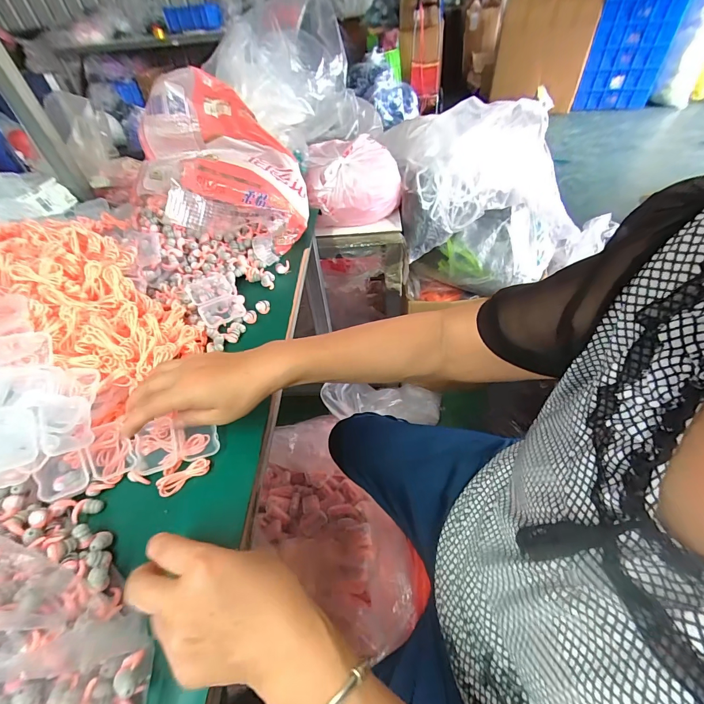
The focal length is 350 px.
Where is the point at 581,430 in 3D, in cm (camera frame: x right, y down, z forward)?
(17.1, 5.9, 26.1)

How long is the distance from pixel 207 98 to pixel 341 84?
442 mm

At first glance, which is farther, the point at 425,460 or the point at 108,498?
the point at 425,460

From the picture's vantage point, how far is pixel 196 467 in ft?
1.127

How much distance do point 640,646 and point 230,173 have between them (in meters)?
0.656

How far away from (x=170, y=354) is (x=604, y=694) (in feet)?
1.479

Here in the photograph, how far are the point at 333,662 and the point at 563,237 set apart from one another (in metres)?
1.189

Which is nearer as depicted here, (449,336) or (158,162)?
(449,336)

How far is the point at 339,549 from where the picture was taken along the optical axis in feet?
2.270

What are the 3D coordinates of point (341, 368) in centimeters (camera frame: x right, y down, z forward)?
(-1.0, 1.7, 35.2)

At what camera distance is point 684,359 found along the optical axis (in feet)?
0.624

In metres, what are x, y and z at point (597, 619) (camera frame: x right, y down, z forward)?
(0.142, 0.155, 0.203)

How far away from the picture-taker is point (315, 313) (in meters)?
0.916

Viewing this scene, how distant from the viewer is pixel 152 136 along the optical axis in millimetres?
590

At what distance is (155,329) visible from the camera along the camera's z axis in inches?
17.07

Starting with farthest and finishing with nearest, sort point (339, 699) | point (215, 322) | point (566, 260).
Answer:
point (566, 260)
point (215, 322)
point (339, 699)

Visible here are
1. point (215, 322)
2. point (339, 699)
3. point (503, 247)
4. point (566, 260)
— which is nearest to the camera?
point (339, 699)

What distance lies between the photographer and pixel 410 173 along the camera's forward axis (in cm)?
78.3

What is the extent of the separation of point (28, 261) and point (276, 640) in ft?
1.706

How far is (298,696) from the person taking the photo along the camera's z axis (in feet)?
0.664

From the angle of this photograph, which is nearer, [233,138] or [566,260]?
[233,138]

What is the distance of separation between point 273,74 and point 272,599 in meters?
1.042

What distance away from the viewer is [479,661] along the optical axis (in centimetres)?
29.6
